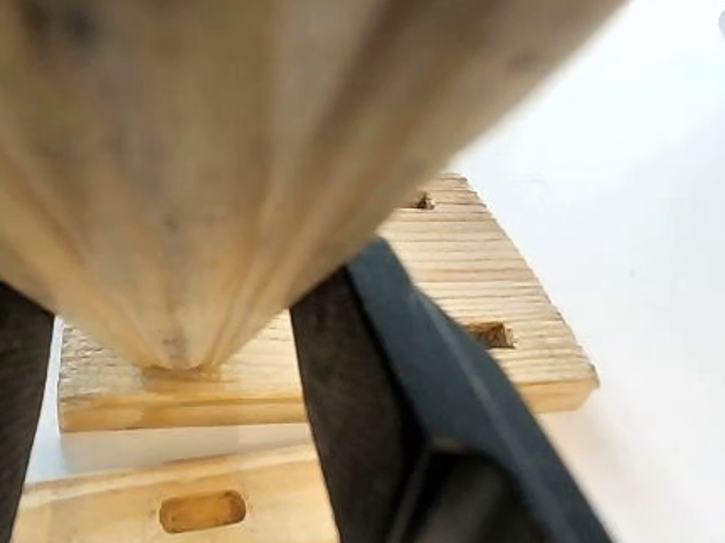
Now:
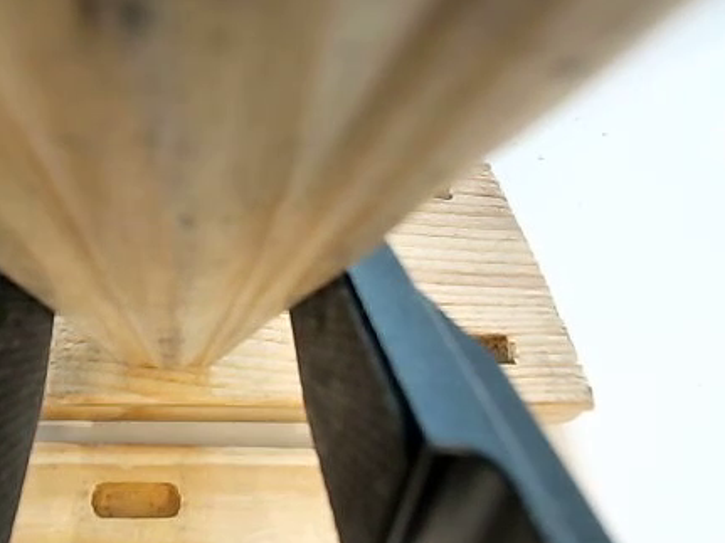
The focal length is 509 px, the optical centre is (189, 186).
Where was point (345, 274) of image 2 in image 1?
on the gripper
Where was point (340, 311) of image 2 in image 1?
on the gripper
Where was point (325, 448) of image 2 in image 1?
on the gripper
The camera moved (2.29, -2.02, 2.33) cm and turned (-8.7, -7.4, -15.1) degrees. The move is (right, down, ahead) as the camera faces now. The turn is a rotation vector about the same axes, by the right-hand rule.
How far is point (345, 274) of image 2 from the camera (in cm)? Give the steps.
Same point in image 1: it moves with the camera, so can't triangulate
Estimated depth ≈ 7.0 cm
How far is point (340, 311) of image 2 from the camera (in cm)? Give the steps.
Same point in image 1: it moves with the camera, so can't triangulate
Estimated depth ≈ 6.8 cm
